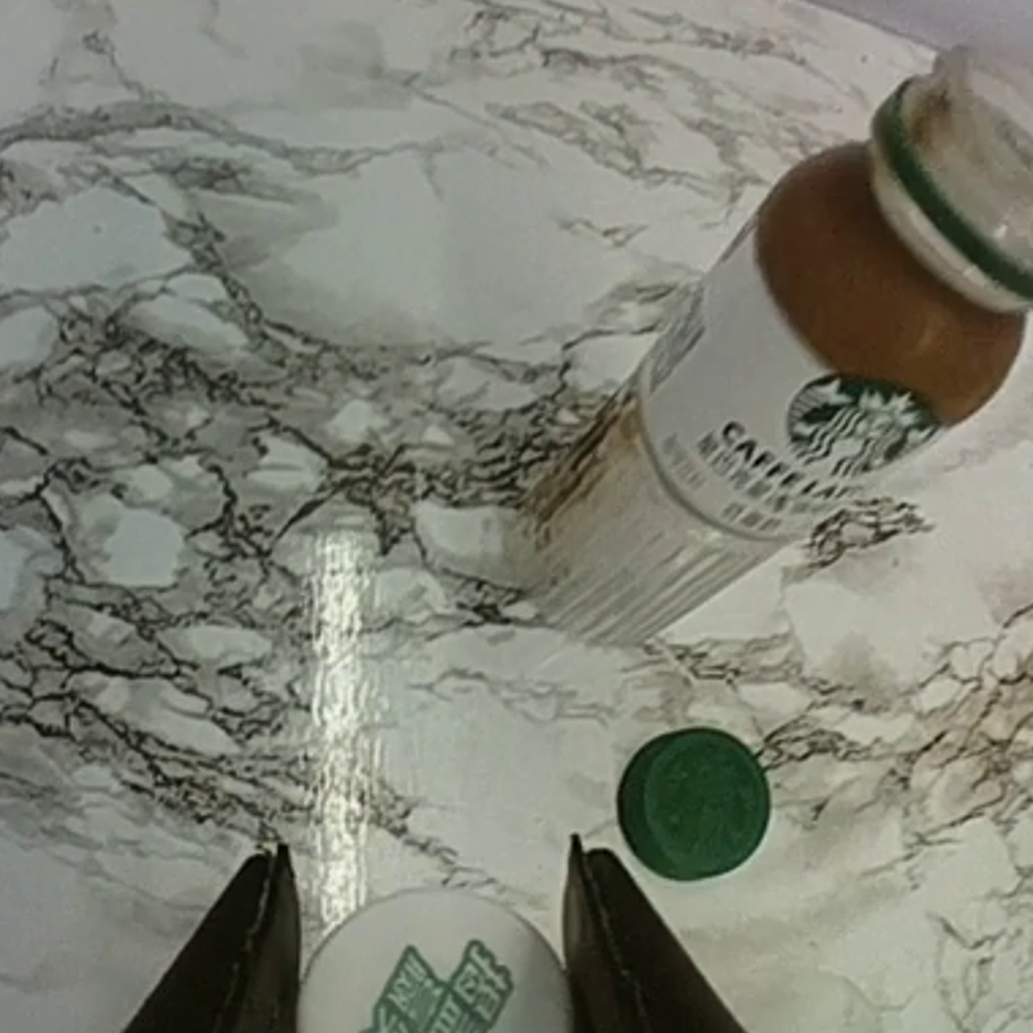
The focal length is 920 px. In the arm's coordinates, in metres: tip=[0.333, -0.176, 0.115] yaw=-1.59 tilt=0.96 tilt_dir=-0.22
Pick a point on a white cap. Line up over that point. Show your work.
White cap: pixel (436, 993)
Where the gripper would land: (433, 895)
Offset right in the picture ≈ -0.002 m
Offset up in the picture ≈ -0.010 m
Picture right, in the arm's axes = (cos(yaw), sin(yaw)) = (cos(-1.59), sin(-1.59)) = (-0.019, -1.000)
Picture up, in the arm's axes = (-sin(yaw), cos(yaw)) = (1.000, -0.019)
Move = offset right * picture right + offset up * picture up = -0.002 * (-0.019, -1.000) + (-0.010) * (1.000, -0.019) = (-0.010, 0.002) m
Goal = tip + move = (0.333, -0.176) + (-0.010, 0.002) = (0.323, -0.174) m
Length of the move = sqrt((-0.010)^2 + 0.002^2) = 0.010 m
Already lined up (within 0.02 m)? 0.010 < 0.02, so yes
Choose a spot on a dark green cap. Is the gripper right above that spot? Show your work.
Dark green cap: pixel (691, 800)
Where the gripper would land: (433, 895)
Offset right in the picture ≈ 0.095 m
Offset up in the picture ≈ 0.019 m
Picture right, in the arm's axes = (cos(yaw), sin(yaw)) = (cos(-1.59), sin(-1.59)) = (-0.019, -1.000)
Picture up, in the arm's axes = (-sin(yaw), cos(yaw)) = (1.000, -0.019)
Move = offset right * picture right + offset up * picture up = 0.095 * (-0.019, -1.000) + 0.019 * (1.000, -0.019) = (0.017, -0.095) m
Goal = tip + move = (0.333, -0.176) + (0.017, -0.095) = (0.350, -0.271) m
Length of the move = sqrt(0.017^2 + (-0.095)^2) = 0.097 m
Lined up (within 0.02 m)? 0.097 >= 0.02, so no
